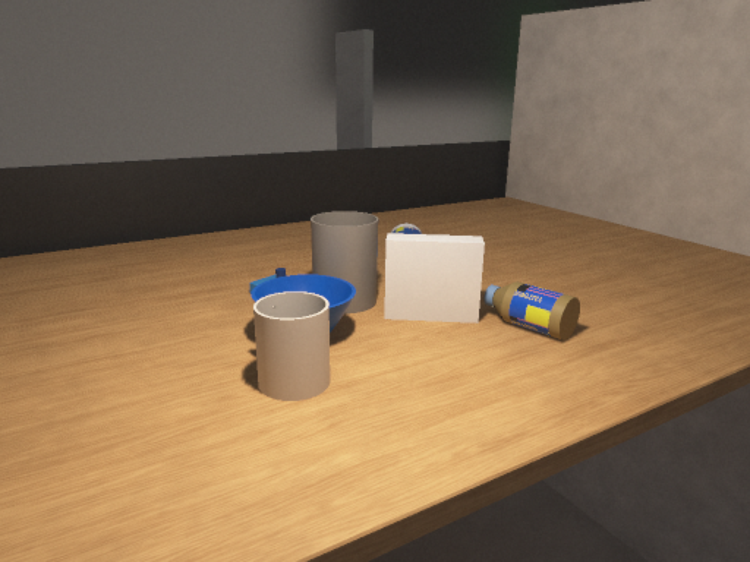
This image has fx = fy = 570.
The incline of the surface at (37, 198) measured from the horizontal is 90 degrees.
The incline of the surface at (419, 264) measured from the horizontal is 90 degrees.
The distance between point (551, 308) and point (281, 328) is 13.8 inches.
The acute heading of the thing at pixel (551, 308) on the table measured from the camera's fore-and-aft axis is 47 degrees.
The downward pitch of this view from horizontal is 20 degrees.
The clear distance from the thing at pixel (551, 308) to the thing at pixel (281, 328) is 10.3 inches.
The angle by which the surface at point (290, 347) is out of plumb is 0 degrees.
